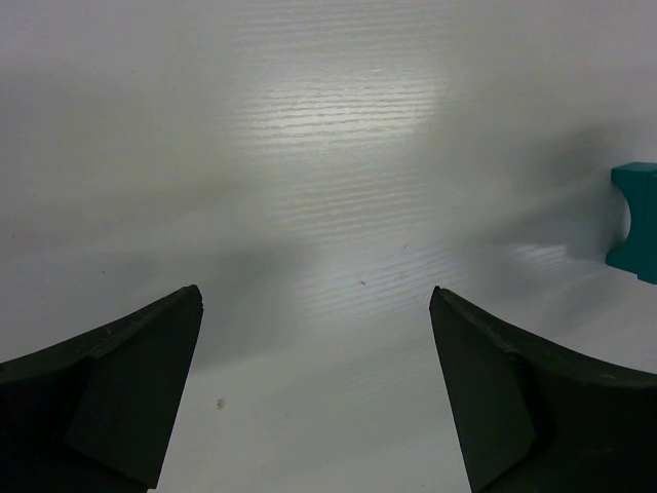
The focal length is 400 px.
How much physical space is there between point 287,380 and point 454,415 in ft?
0.431

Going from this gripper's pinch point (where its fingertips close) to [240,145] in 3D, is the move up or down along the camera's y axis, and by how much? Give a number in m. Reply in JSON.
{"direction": "up", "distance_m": 0.067}

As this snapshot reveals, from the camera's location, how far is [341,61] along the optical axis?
0.198 metres

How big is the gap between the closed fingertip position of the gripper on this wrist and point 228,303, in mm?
79

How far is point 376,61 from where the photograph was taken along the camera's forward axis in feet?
0.669

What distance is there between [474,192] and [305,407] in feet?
0.551

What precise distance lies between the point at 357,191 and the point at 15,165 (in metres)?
0.155

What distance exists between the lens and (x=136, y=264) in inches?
7.51

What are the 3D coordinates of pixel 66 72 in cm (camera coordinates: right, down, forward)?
(-10.8, -7.1, 16.2)

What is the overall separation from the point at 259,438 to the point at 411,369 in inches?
4.15

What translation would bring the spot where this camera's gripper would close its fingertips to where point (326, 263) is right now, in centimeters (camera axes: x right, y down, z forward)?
(0.4, -0.9, 7.6)

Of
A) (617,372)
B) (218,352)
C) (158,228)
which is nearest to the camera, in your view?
(617,372)

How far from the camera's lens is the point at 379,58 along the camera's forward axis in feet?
0.669

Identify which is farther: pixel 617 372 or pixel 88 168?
pixel 88 168

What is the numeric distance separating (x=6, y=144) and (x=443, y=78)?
208mm

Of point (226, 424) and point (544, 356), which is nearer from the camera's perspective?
point (544, 356)

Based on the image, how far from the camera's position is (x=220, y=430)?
0.755 ft

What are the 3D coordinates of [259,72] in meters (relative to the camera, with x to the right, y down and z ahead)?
(-0.034, -0.081, 0.187)

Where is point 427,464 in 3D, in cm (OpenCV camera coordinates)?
(7.1, 16.3, 29.9)

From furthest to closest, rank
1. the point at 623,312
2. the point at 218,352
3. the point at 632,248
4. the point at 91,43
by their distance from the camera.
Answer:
1. the point at 623,312
2. the point at 632,248
3. the point at 218,352
4. the point at 91,43

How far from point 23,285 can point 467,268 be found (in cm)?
24.0

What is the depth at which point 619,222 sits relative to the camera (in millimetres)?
299

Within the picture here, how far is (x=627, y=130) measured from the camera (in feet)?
0.910

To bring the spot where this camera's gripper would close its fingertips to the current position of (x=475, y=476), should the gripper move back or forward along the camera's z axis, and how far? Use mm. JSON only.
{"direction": "back", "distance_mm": 43}

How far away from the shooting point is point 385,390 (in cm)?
26.5

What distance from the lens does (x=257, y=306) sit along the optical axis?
0.714 ft

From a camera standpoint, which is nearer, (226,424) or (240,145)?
(240,145)
